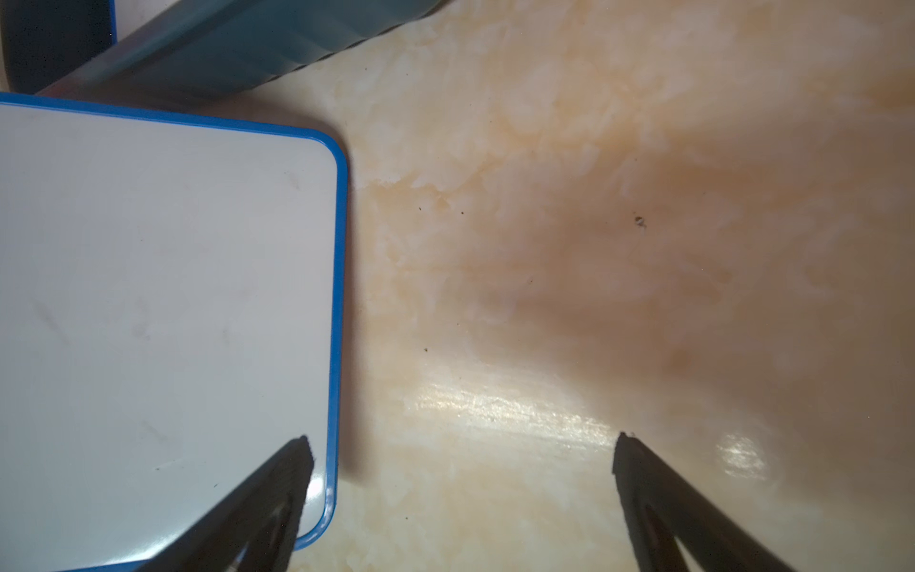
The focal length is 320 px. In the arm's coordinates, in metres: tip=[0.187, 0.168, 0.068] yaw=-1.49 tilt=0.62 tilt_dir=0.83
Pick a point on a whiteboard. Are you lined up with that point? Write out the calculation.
Whiteboard: pixel (173, 223)
Where the gripper would land if it went straight down: (515, 393)
Offset right in the image ≈ -0.164 m
Offset up in the image ≈ 0.077 m
Image right, in the arm's axes = (cos(yaw), sin(yaw)) = (cos(-1.49), sin(-1.49)) = (0.081, -0.997)
Image up, in the arm's axes = (-sin(yaw), cos(yaw)) = (0.997, 0.081)
Move = offset right × image right + offset up × image up = -0.164 × (0.081, -0.997) + 0.077 × (0.997, 0.081) = (0.063, 0.170) m
Goal = tip + move = (0.187, 0.168) + (0.063, 0.170) = (0.250, 0.338) m
Length of the move = √(0.063² + 0.170²) = 0.181 m
Lined up (within 0.02 m)? 0.181 ≥ 0.02, so no
